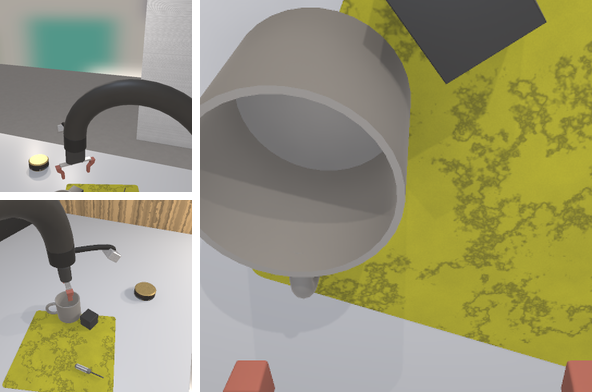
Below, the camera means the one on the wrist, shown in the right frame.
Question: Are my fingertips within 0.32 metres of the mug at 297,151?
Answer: Yes

